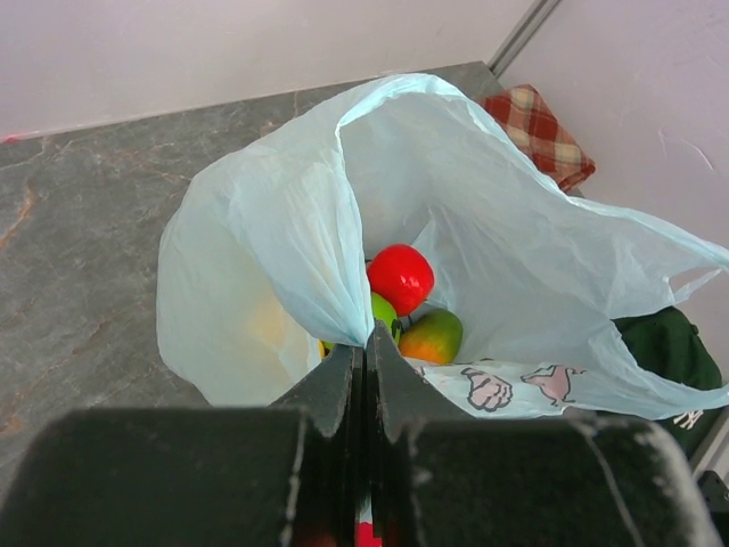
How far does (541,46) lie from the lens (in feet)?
2.62

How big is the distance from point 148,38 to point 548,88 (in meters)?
0.67

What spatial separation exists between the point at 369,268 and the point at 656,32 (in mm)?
586

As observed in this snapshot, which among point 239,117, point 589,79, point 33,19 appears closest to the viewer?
point 33,19

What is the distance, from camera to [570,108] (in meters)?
0.80

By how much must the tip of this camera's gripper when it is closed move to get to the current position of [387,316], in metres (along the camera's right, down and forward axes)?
(0.018, 0.022, 0.292)

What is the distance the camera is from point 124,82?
461 mm

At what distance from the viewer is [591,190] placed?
813mm

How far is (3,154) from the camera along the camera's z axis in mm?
434

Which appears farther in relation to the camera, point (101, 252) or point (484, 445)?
point (101, 252)

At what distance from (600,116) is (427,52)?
31.9cm

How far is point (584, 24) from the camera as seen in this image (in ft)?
2.40

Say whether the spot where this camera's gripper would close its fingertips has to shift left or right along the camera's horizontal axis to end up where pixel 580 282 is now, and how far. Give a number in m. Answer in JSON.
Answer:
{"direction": "right", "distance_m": 0.160}

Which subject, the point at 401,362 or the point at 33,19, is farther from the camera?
the point at 33,19

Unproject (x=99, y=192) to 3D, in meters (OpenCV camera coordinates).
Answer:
(-0.280, -0.085, 0.456)

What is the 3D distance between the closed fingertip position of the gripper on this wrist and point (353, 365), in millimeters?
44

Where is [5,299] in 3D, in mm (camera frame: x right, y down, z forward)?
(-320, 21, 385)

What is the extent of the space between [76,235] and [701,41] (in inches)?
32.86

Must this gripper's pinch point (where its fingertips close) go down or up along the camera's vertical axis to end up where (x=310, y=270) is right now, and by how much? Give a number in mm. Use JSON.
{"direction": "up", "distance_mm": 20}

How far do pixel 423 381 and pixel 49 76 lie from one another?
19.34 inches

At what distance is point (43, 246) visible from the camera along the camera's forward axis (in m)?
0.41

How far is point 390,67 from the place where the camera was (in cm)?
70.2

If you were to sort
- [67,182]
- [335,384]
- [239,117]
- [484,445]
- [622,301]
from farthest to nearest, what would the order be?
[239,117] > [67,182] > [622,301] > [335,384] > [484,445]

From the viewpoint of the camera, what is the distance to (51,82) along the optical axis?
419 mm

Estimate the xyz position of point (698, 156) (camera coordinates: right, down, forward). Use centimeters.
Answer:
(50.2, -18.1, 67.5)

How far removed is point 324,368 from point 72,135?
0.51 m

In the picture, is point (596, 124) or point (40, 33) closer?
point (40, 33)
